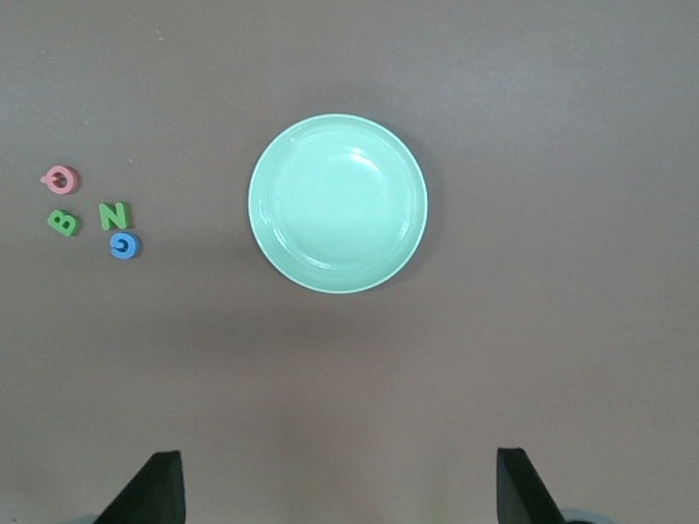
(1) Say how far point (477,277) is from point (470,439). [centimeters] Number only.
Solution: 20.8
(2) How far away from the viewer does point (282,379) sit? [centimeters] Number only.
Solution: 66.1
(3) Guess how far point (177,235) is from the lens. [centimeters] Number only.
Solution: 63.7
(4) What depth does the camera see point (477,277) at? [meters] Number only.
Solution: 0.615
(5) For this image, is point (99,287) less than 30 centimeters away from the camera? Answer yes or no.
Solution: No.
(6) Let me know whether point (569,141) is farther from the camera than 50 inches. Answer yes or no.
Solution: No.
